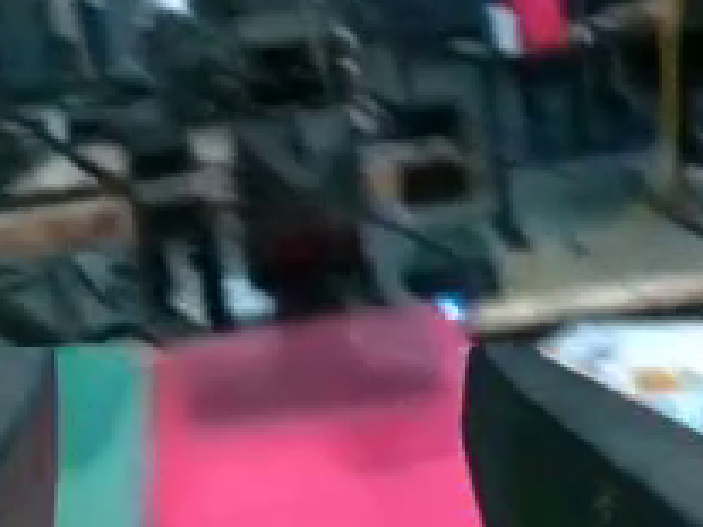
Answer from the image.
Query: please estimate depth for point x=619, y=192
(in meters) Reply in plain English.
Result: 4.81 m, roughly.
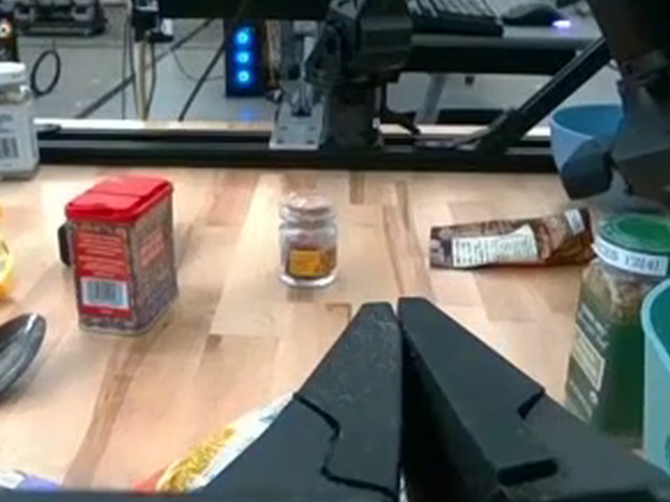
Query: please estimate depth for point x=503, y=173
(in meters) Reply in plain English.
Result: 0.75 m, roughly.
